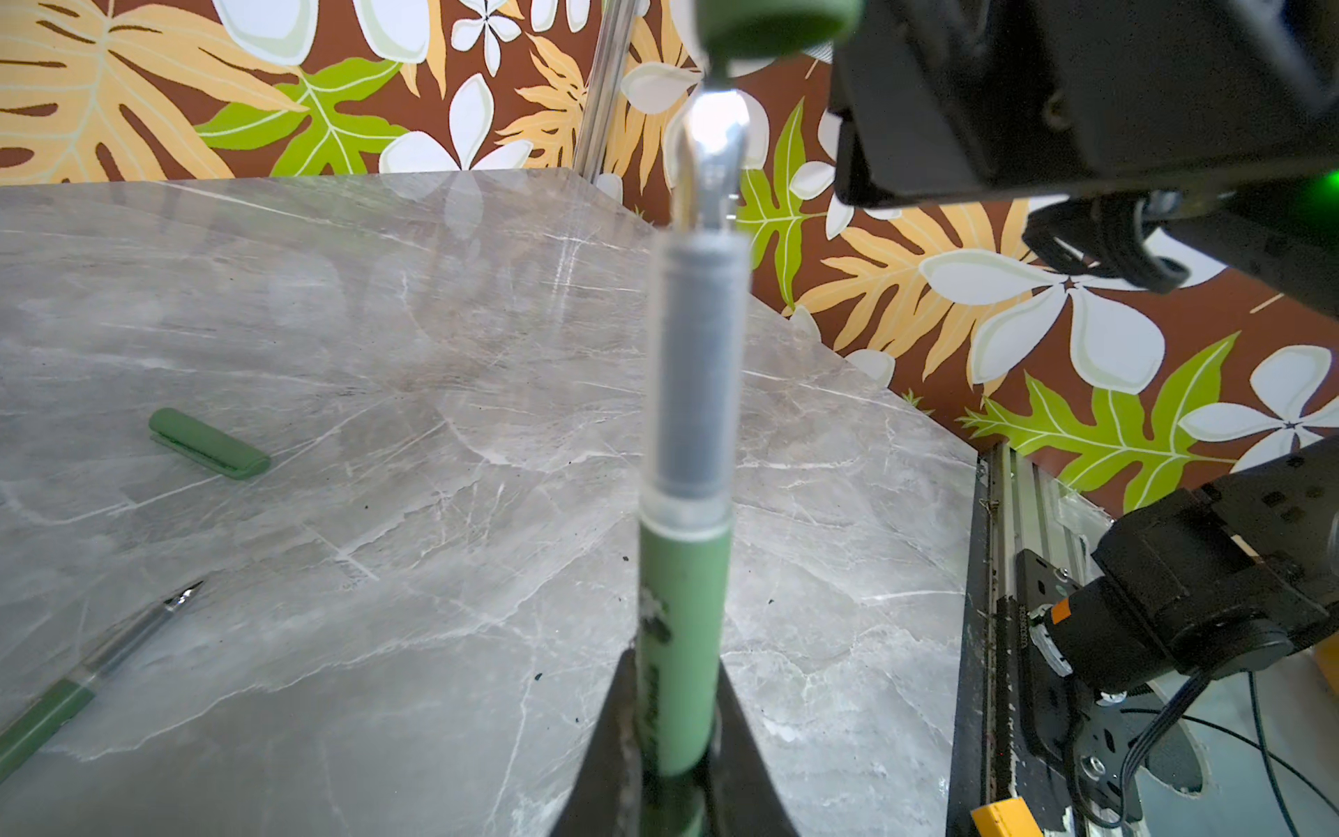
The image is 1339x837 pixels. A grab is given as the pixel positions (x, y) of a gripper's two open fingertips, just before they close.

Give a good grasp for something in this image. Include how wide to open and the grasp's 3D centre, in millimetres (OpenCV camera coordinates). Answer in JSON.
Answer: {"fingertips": [[168, 476], [241, 428]], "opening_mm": 39, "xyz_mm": [-246, 19, 251]}

